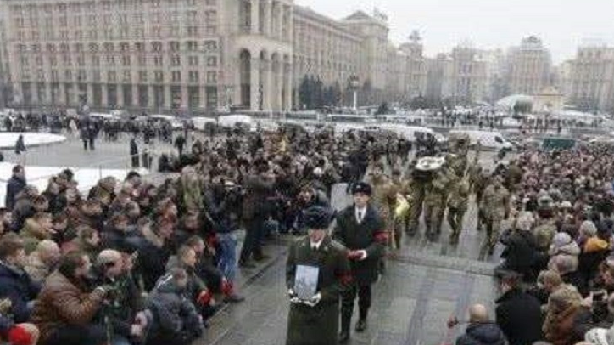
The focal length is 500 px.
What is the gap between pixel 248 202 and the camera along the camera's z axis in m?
8.17

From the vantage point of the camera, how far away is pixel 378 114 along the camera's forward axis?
65216 mm

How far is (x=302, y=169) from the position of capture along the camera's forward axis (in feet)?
41.1

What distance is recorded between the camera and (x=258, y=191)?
8.21 metres

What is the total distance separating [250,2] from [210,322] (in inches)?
2905

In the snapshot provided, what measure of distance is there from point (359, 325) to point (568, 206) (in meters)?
5.76

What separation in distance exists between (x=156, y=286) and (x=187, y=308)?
1.35 feet

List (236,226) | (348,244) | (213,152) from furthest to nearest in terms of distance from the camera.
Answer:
(213,152)
(236,226)
(348,244)

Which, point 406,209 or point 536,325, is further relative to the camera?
point 406,209

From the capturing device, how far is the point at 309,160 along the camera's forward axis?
1356 cm

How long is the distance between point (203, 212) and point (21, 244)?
3.14 meters

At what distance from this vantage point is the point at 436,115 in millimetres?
73918

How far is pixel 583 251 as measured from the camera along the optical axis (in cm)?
715

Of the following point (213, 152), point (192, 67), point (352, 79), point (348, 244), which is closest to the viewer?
point (348, 244)

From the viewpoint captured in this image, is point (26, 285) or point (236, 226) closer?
point (26, 285)

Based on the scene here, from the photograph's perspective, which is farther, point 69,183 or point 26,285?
point 69,183

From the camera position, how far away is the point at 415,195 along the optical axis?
10855 millimetres

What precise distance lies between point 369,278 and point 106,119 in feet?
127

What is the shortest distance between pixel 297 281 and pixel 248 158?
8.70m

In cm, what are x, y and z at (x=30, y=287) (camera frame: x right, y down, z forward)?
(-279, 116, 508)

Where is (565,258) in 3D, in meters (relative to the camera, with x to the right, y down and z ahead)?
(3.05, 1.02, 5.90)

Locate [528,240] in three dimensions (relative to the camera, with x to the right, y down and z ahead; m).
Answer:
(3.08, 0.94, 6.94)

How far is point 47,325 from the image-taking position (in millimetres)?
4455
